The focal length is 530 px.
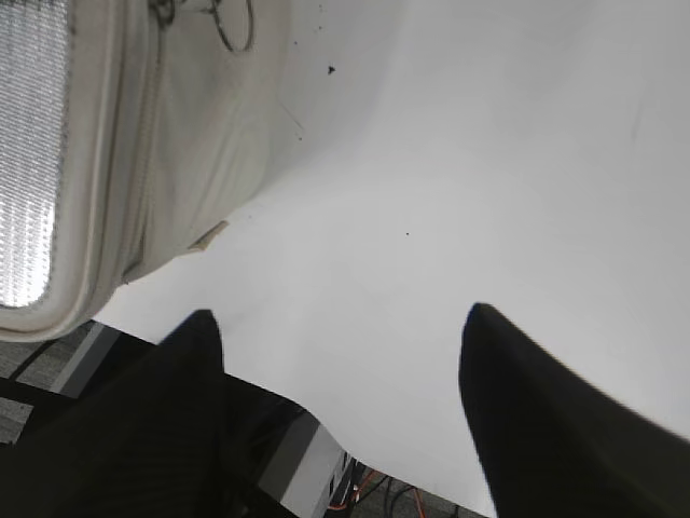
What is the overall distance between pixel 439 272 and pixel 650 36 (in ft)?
0.464

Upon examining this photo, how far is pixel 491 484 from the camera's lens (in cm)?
10.4

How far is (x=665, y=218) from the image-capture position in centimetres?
24.7

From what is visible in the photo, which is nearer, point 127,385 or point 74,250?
point 127,385

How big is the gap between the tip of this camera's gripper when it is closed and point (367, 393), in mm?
212

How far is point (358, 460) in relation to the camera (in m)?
0.345

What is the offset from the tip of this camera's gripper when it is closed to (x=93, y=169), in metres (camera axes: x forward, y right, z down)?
(0.031, -0.071, -0.045)

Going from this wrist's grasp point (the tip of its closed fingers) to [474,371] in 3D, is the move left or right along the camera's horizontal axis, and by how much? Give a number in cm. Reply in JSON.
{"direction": "right", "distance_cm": 2.7}

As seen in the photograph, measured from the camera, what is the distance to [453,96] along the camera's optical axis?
248 mm

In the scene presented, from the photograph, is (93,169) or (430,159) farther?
(430,159)

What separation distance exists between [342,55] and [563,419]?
8.40 inches

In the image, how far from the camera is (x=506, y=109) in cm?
24.5

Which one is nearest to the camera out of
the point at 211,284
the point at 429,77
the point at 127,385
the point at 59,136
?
the point at 127,385

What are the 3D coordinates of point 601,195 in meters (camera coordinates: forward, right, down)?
(0.249, 0.119, -0.020)

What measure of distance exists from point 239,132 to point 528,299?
17.0 cm

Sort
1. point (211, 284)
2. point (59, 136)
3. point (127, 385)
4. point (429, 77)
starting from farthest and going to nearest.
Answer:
1. point (211, 284)
2. point (429, 77)
3. point (59, 136)
4. point (127, 385)

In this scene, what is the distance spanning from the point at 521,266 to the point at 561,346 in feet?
0.168

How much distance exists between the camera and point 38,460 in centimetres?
6.7

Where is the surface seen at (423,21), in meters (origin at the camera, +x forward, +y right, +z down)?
(0.239, 0.034, -0.098)

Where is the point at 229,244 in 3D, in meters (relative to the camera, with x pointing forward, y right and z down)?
(0.307, -0.069, 0.003)

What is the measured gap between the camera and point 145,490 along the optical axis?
0.256ft

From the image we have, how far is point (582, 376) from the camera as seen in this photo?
11.23 inches

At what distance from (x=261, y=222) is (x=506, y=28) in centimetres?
15.7

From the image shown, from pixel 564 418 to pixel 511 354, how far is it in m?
0.019

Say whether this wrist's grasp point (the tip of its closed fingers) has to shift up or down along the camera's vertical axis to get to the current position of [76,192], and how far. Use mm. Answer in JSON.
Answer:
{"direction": "up", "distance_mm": 39}

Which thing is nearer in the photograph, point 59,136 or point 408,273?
point 59,136

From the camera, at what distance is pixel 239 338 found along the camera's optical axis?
32.9cm
